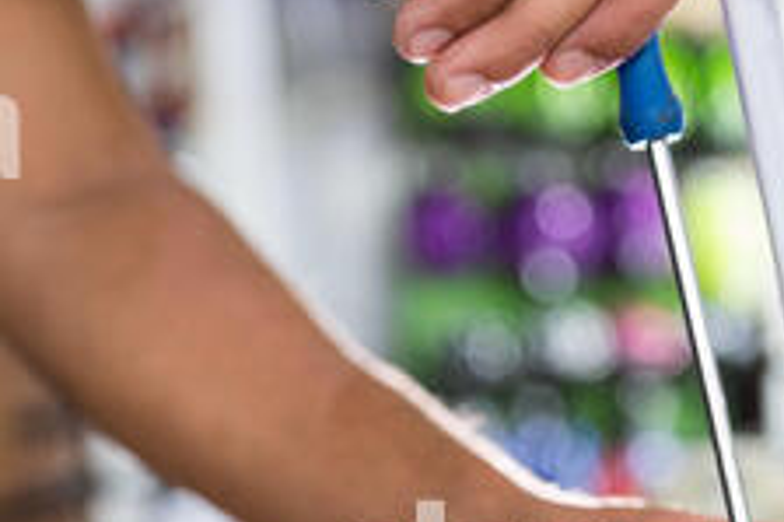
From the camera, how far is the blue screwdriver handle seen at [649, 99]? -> Approximately 106.3 cm.
